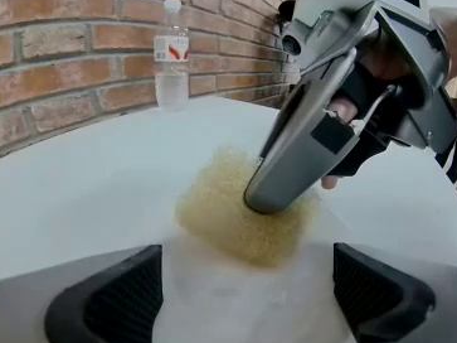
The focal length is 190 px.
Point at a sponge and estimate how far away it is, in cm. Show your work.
Position in the image: (210, 211)
Endpoints: (195, 180), (300, 240)
Size in pixels = √((300 - 195)² + (240 - 180)²) = 121 px
Actual size ≈ 9.2 cm
Depth = focal length · actual size / size in pixels = 190 · 9.2 / 121 = 14.4 cm
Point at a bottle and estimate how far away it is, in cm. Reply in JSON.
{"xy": [171, 43], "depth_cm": 31.7}
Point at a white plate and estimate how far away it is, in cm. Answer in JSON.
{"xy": [236, 328], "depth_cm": 8.0}
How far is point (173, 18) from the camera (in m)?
0.311
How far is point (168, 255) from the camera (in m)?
0.114
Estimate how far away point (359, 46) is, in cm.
9.7
